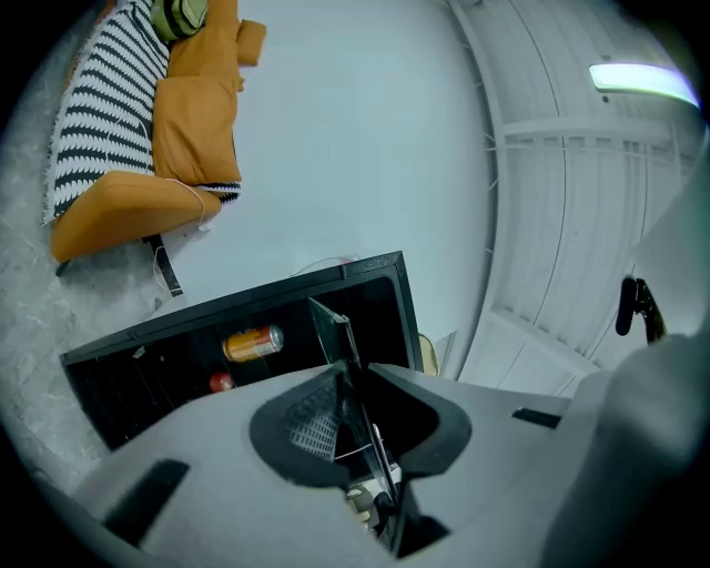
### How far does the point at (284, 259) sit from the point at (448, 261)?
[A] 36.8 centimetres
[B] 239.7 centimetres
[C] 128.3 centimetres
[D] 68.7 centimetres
[C]

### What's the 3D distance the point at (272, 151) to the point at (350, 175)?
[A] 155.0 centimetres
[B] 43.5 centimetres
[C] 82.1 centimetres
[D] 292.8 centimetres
[B]

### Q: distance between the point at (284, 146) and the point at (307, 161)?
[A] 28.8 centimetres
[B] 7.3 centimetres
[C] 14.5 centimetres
[C]

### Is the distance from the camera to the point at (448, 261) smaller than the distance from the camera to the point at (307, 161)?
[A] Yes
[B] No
[B]

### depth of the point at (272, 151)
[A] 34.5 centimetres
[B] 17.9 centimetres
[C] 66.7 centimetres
[C]

